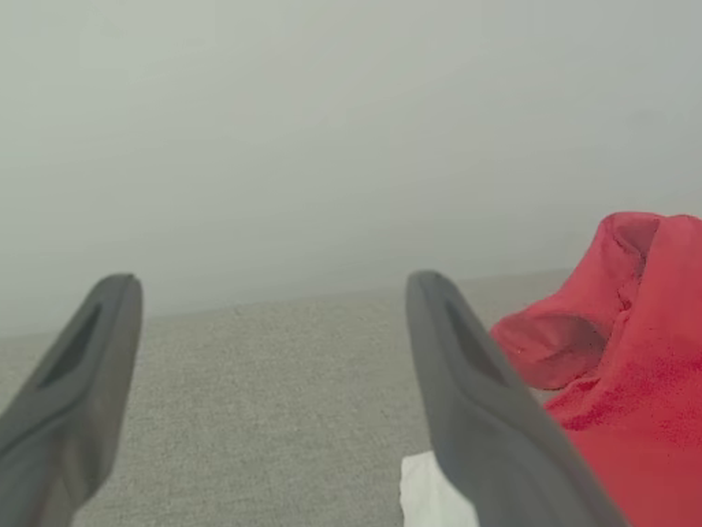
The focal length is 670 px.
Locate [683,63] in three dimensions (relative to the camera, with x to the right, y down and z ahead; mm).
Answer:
(339, -205, 703)

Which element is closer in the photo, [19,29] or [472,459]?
[472,459]

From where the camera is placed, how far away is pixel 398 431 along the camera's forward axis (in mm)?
338

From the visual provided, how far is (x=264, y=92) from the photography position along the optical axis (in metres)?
0.59

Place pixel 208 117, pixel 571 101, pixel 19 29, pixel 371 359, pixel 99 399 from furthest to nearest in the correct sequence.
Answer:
1. pixel 571 101
2. pixel 208 117
3. pixel 19 29
4. pixel 371 359
5. pixel 99 399

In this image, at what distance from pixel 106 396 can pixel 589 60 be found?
0.68 meters

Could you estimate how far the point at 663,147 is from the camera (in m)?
0.74

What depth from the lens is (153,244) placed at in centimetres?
61.7

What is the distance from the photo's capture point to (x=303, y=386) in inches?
14.69

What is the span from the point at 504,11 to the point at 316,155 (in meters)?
0.22

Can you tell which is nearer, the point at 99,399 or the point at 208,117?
the point at 99,399

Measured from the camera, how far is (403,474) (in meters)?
0.31

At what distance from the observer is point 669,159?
0.75 metres

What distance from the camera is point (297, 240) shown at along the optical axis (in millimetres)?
659

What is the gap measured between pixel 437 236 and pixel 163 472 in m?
0.45

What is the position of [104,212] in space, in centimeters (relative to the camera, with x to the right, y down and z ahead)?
(-22.5, -4.6, 59.2)

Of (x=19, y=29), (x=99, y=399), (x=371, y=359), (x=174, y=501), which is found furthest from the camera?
(x=19, y=29)

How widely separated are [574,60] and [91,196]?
0.48 metres

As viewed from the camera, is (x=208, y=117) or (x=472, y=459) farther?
(x=208, y=117)

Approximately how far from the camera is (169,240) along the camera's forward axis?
24.44 inches

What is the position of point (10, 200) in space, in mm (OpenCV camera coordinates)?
(-300, -55, 565)

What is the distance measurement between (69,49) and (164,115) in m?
0.09
